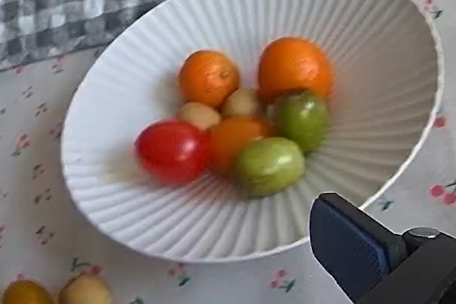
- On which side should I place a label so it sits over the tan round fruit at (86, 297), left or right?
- left
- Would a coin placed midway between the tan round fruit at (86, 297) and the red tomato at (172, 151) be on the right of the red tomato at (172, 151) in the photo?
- no
